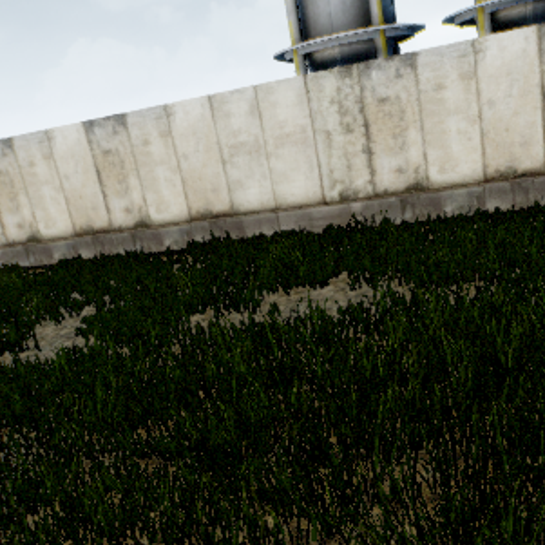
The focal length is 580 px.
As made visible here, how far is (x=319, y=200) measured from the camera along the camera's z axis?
1406 centimetres

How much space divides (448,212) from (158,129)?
744cm

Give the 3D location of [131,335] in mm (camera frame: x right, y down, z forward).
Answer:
(-2112, 961, 8733)

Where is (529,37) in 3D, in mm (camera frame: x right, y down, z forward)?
(5166, -4705, 11713)

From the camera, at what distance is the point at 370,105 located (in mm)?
13083

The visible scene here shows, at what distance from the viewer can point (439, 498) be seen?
4.08 metres

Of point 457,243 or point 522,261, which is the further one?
point 457,243

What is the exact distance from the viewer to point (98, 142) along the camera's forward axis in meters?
15.6

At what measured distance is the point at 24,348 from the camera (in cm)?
978

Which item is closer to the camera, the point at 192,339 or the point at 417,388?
the point at 417,388

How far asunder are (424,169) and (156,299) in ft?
21.8

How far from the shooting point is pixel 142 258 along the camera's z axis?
14.6 meters

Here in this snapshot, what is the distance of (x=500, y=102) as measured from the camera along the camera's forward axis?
12198 millimetres

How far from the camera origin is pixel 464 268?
883cm

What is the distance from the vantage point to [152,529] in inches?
164

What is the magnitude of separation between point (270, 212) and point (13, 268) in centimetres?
813

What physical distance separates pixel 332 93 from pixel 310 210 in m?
2.73

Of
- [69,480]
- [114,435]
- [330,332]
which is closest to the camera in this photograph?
[69,480]

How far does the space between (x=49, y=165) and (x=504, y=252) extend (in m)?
12.3

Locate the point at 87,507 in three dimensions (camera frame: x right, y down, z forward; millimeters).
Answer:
(-1445, 1849, 4503)

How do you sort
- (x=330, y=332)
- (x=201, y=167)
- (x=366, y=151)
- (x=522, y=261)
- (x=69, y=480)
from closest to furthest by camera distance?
(x=69, y=480) < (x=330, y=332) < (x=522, y=261) < (x=366, y=151) < (x=201, y=167)

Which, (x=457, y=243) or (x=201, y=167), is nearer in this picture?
(x=457, y=243)

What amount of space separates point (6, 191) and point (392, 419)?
51.0 ft
